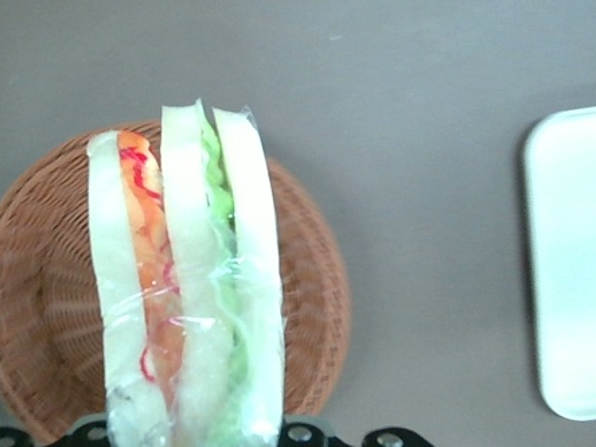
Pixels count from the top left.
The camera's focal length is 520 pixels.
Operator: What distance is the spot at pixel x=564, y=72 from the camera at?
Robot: Approximately 43.7 cm
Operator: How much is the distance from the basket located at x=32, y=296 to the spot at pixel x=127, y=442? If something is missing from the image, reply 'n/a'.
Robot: Approximately 37.0 cm
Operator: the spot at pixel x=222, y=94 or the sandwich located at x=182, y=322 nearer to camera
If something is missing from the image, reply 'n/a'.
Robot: The sandwich located at x=182, y=322
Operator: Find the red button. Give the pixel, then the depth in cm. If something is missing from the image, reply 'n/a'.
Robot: n/a
